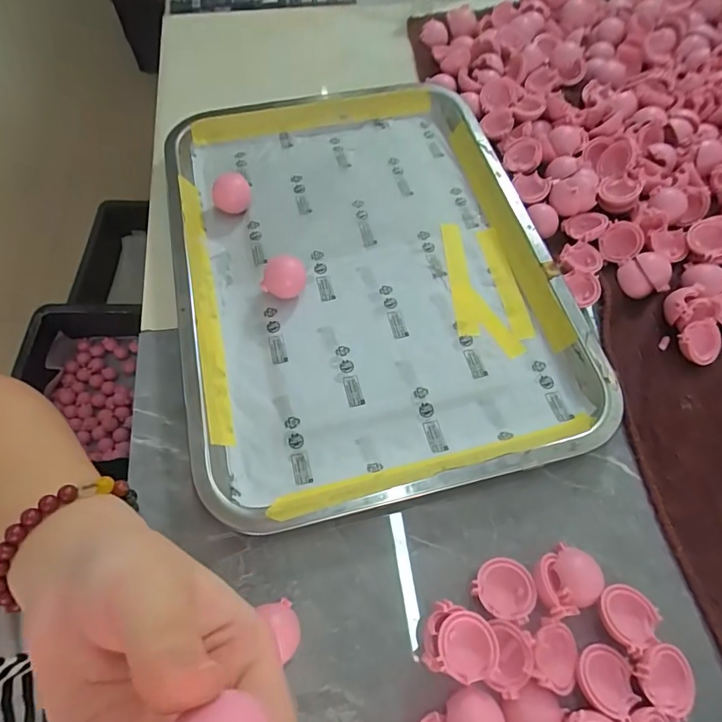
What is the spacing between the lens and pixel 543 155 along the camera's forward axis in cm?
38.4

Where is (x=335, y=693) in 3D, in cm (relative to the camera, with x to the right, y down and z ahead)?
(-1.3, 16.7, 23.2)

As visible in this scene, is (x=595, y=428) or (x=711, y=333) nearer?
(x=595, y=428)

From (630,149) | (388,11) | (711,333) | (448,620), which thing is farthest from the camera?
(388,11)

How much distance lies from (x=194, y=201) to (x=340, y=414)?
0.210 m

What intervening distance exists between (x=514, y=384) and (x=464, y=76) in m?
0.315

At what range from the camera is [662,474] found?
11.12 inches

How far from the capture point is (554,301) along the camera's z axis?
0.324 m

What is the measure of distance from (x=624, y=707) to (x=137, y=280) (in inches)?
52.65

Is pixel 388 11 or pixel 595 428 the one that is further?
pixel 388 11

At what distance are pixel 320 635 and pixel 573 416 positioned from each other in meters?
0.200

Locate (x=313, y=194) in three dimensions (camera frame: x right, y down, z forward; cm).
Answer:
(-3.9, -13.8, 38.4)

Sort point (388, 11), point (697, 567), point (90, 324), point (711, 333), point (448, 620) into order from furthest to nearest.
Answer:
1. point (90, 324)
2. point (388, 11)
3. point (711, 333)
4. point (697, 567)
5. point (448, 620)

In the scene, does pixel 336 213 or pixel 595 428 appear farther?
pixel 336 213

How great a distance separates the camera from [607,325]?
330 mm

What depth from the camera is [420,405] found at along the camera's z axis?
0.302 meters

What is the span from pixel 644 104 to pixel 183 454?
18.40 inches

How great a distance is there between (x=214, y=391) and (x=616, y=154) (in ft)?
1.196

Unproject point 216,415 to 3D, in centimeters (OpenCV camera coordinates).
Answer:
(-8.9, 3.4, 28.6)

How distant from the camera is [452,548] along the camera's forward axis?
0.870ft

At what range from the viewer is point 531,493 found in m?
0.280

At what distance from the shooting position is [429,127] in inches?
16.70

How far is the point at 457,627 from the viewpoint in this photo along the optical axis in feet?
0.754
